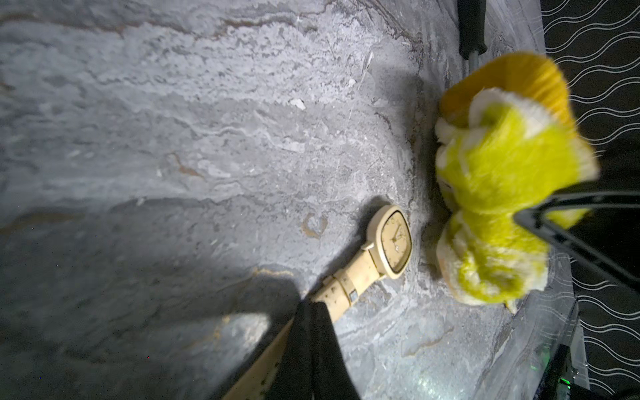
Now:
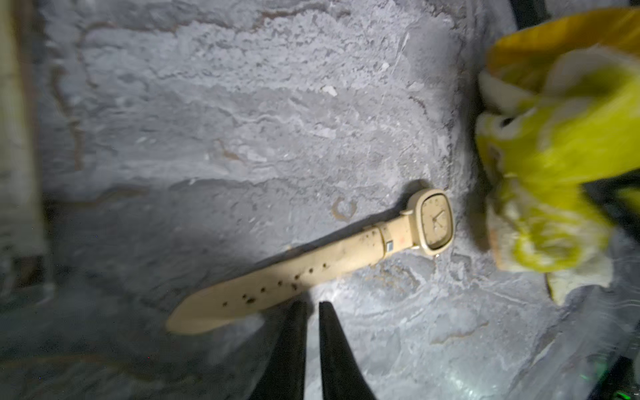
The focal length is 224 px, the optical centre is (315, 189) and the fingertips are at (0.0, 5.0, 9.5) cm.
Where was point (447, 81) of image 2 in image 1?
[408, 99]
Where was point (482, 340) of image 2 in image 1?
[449, 345]
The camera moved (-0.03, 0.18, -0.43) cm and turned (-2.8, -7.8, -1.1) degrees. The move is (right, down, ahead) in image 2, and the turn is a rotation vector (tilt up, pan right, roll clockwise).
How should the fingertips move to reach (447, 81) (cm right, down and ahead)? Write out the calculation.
Match in image 1: (408, 99)
Lens distortion: small
Corrected for the turn = (408, 99) rotated by (2.8, 7.8, 1.1) degrees = (451, 81)
Disparity in x = 451 − 447 = 4 px, too small to triangulate
Estimated depth ≈ 15.4 cm
Right of the camera ≈ 9.1 cm
Down from the camera ≈ -6.9 cm
From the fingertips = (right, down, depth) − fingertips = (9.1, -6.9, 15.4) − (0.0, 5.0, 9.5) = (9.1, -11.9, 5.9) cm
Between the fingers? no
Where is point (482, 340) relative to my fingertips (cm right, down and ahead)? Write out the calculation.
Match in image 1: (449, 345)
Lens distortion: small
Corrected for the turn = (449, 345) rotated by (2.8, 7.8, 1.1) degrees = (485, 346)
Disparity in y = 346 − 340 = 6 px, too small to triangulate
Estimated depth ≈ 16.7 cm
Right of the camera ≈ 12.5 cm
Down from the camera ≈ 10.6 cm
From the fingertips = (right, down, depth) − fingertips = (12.5, 10.6, 16.7) − (0.0, 5.0, 9.5) = (12.5, 5.6, 7.2) cm
Between the fingers? no
